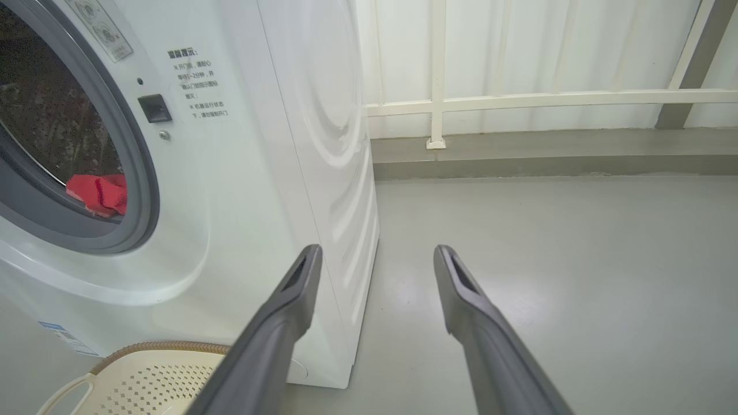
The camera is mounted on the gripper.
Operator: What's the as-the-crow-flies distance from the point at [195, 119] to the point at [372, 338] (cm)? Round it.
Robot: Close to 48 cm.
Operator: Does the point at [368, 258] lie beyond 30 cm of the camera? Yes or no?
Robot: Yes
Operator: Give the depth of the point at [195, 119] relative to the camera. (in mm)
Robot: About 212 mm.
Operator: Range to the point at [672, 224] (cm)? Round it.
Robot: The point at [672, 224] sits about 71 cm away.
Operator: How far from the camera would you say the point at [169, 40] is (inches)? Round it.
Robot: The depth is 7 in.
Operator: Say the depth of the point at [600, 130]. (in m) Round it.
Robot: Approximately 1.09 m.
